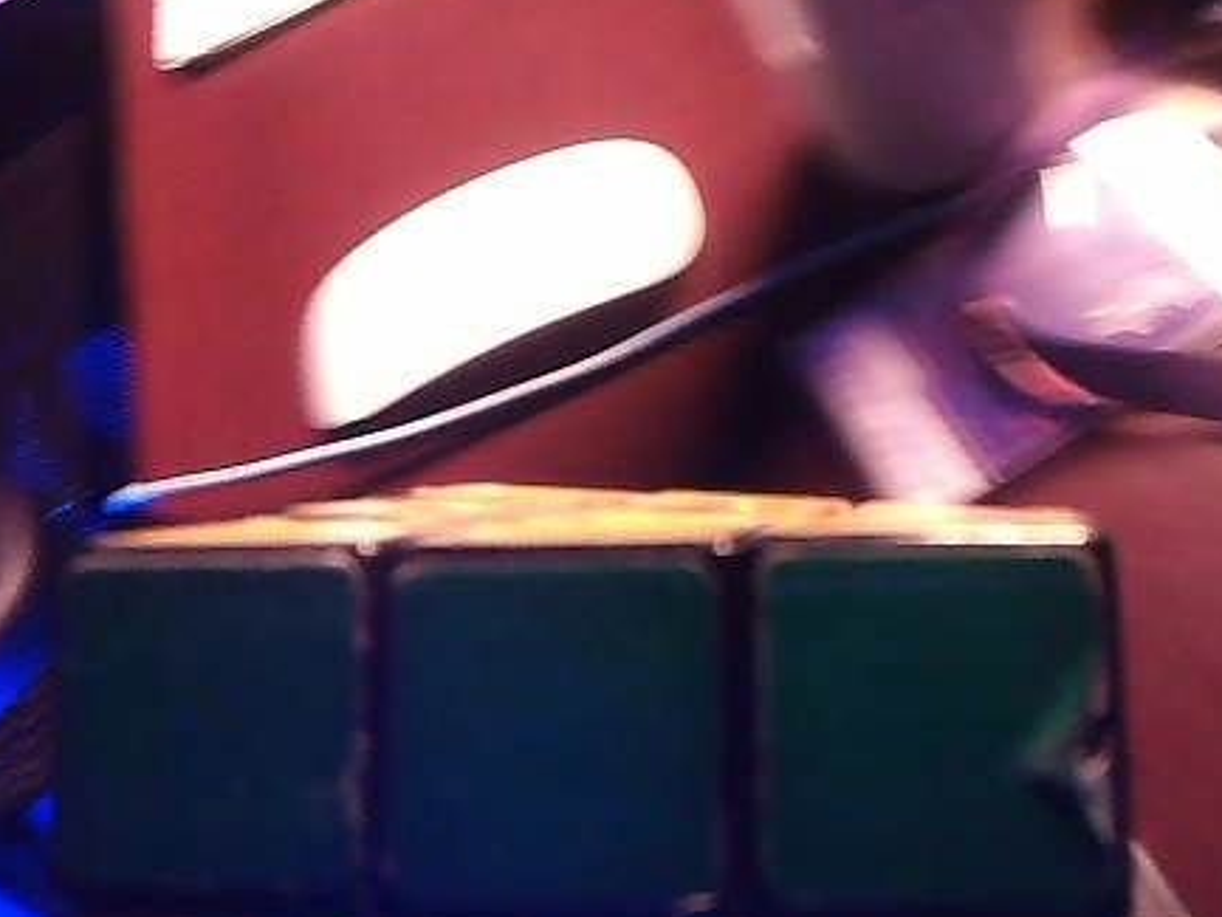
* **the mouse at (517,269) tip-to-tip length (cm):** 12.6
